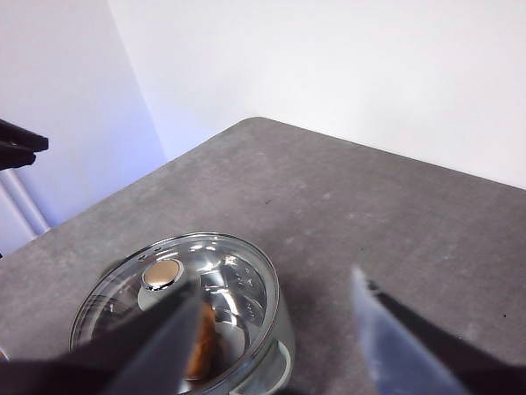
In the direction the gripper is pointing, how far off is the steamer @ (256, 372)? 19.9 cm forward.
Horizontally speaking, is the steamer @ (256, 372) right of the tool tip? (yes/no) No
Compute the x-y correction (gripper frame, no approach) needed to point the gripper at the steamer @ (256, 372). 2.3 cm left, 22.3 cm down.
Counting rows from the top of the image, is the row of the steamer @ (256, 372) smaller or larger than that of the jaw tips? Larger.
